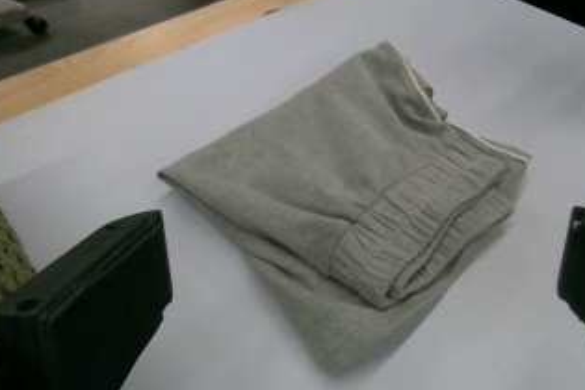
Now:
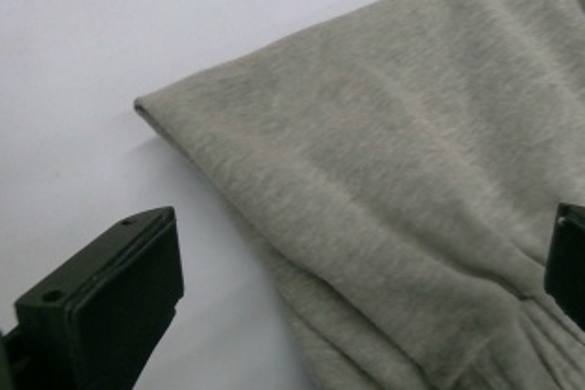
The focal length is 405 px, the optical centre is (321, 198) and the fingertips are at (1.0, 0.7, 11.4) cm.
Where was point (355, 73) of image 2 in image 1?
[269, 143]
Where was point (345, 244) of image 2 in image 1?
[268, 212]
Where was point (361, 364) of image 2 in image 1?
[284, 268]
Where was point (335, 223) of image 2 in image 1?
[263, 206]
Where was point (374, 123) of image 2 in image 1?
[280, 164]
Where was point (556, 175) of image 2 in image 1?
[364, 170]
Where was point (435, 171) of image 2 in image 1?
[309, 178]
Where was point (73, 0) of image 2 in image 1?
[107, 131]
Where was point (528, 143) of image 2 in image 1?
[352, 159]
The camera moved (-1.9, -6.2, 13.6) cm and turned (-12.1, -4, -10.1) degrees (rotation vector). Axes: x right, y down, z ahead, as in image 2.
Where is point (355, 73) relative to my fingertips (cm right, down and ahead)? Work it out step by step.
Same point in image 1: (269, 143)
Lens distortion: small
Without the rotation = (269, 143) rotated by (12.1, 4, 10.1) degrees = (314, 47)
Parallax in x = 314 - 355 = -41 px
Pixels from centre = 314 - 321 = -7 px
Depth = (focal length · move right - pixels from centre · move ahead) / parallax = (405 · (-1.9) - (-7) · 13.6) / (-41) = (-769.5 - (-95.2)) / (-41) = -674.3 / (-41) = 16.4 cm
Right of the camera = (x - centre x) · depth / focal length = (355 - 321) · 16.4 / 405 = 1.4 cm
Down from the camera = (y - centre y) · depth / focal length = (73 - 198) · 16.4 / 405 = -5.1 cm
Offset = (right, down, depth) - fingertips = (1.4, -5.1, 16.4) - (1.0, 0.7, 11.4) = (0.4, -5.8, 5.0) cm
Between the fingers? no
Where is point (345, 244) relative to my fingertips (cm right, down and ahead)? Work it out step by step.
Same point in image 1: (268, 212)
Lens distortion: small
Without the rotation = (268, 212) rotated by (12.1, 4, 10.1) degrees = (302, 119)
Parallax in y = 119 - 244 = -125 px
Pixels from centre = 119 - 198 = -79 px
Depth = (focal length · move down - pixels from centre · move ahead) / parallax = (405 · (-6.2) - (-79) · 13.6) / (-125) = (-2511 - (-1074.4)) / (-125) = -1436.6 / (-125) = 11.5 cm
Right of the camera = (x - centre x) · depth / focal length = (345 - 321) · 11.5 / 405 = 0.7 cm
Down from the camera = (y - centre y) · depth / focal length = (244 - 198) · 11.5 / 405 = 1.3 cm
Offset = (right, down, depth) - fingertips = (0.7, 1.3, 11.5) - (1.0, 0.7, 11.4) = (-0.3, 0.6, 0.1) cm
Between the fingers? yes
